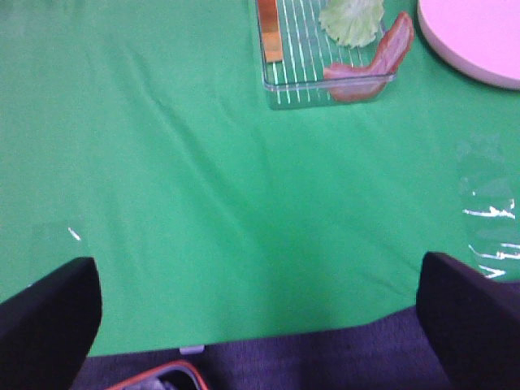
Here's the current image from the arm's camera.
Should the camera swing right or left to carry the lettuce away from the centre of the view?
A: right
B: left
B: left
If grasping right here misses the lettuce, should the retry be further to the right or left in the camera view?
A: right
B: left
A: right
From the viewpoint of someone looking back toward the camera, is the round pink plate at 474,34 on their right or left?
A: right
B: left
B: left
